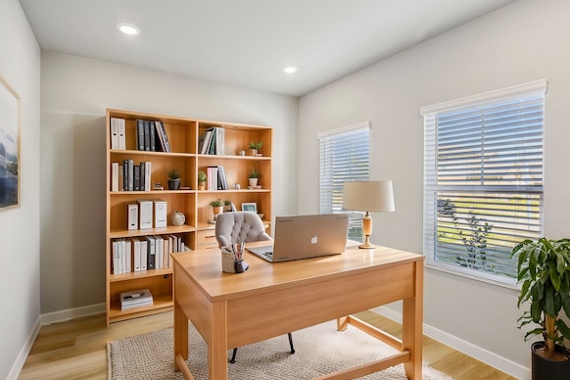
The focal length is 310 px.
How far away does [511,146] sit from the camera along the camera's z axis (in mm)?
2134

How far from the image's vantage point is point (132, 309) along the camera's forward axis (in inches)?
115

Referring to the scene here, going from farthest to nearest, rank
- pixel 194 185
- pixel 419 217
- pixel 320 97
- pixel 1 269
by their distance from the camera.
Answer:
pixel 320 97, pixel 194 185, pixel 419 217, pixel 1 269

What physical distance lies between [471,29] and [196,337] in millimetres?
3244

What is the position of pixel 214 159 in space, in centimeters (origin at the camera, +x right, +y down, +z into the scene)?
(-83, -37, 366)

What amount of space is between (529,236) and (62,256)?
3830 millimetres

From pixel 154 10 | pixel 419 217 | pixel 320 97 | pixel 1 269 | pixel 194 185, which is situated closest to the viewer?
pixel 1 269

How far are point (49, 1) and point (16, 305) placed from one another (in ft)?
6.71

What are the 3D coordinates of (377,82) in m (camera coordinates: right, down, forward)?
(0.92, -1.07, 3.09)

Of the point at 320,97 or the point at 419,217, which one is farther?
the point at 320,97

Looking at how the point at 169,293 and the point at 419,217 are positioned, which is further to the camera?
the point at 169,293

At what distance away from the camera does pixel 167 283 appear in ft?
11.1

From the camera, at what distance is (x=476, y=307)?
2322 millimetres

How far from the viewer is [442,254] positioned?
260cm

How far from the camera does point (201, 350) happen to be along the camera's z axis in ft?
7.88

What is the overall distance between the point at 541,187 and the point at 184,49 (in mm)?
2968

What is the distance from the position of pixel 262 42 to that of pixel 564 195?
2424 millimetres

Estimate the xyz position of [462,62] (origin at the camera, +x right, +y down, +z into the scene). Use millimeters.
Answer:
(1367, -984, 2373)

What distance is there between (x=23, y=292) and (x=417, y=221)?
3134mm

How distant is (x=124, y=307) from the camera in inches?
114

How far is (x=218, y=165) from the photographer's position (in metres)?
3.72

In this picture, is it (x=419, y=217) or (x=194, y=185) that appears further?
(x=194, y=185)

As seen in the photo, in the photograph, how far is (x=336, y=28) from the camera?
2427 mm
